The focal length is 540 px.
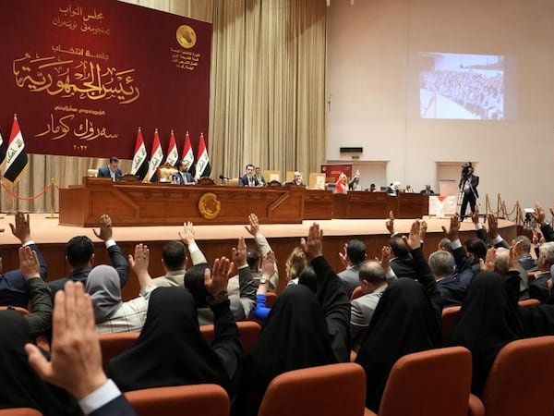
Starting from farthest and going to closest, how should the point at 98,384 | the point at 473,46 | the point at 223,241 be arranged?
the point at 473,46 → the point at 223,241 → the point at 98,384

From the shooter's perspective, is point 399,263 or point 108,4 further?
point 108,4

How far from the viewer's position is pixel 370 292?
287 centimetres

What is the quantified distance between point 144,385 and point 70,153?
31.7 feet

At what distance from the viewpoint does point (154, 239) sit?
5.48 meters

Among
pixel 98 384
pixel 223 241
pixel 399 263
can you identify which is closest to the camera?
pixel 98 384

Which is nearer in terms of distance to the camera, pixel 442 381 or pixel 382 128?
pixel 442 381

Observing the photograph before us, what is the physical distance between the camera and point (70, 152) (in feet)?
34.3

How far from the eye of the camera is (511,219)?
1726cm

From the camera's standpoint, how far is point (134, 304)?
257 centimetres

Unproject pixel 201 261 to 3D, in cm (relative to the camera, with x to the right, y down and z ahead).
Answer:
(-44, 31, 316)

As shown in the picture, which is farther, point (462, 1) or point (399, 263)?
point (462, 1)

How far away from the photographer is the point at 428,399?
1983mm

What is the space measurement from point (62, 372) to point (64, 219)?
707 cm

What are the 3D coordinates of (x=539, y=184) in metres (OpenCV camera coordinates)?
(8.30, -0.74, 17.24)

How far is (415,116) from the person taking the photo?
16835mm

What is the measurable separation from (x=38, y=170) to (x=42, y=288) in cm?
1078

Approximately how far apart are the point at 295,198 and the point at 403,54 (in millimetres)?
9540

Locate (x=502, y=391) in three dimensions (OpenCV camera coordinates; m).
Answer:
(0.92, 0.75, 2.22)

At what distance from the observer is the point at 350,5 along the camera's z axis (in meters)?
16.8

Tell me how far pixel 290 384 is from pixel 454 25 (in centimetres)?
1721

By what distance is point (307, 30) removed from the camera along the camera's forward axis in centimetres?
1606

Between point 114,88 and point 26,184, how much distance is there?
315 cm
